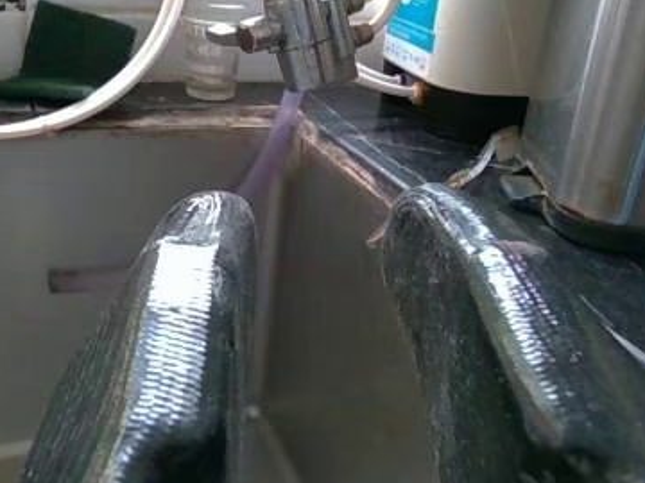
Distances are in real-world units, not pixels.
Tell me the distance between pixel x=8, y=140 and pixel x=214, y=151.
4.7 inches
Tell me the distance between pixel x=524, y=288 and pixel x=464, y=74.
13.4 inches
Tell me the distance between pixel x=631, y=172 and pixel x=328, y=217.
6.4 inches
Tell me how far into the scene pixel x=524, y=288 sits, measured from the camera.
2.9 inches
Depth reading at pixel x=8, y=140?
15.0 inches
